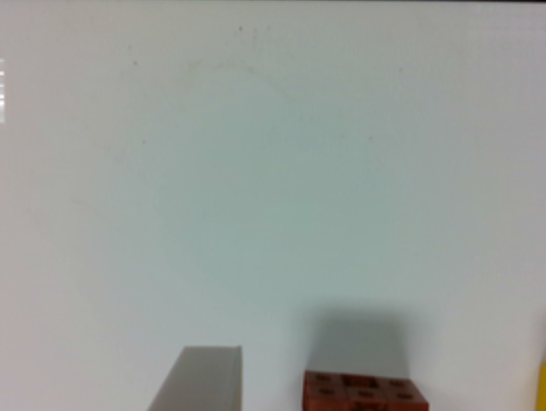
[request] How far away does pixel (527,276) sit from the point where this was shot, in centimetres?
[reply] Approximately 31.4 centimetres.
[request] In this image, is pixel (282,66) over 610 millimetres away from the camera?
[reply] No.
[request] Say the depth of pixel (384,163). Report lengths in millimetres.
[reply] Approximately 313 millimetres.
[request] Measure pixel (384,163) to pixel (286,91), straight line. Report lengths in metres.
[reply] Approximately 0.064 metres.
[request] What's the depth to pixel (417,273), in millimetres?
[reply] Approximately 314 millimetres.
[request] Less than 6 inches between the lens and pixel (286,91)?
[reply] No.
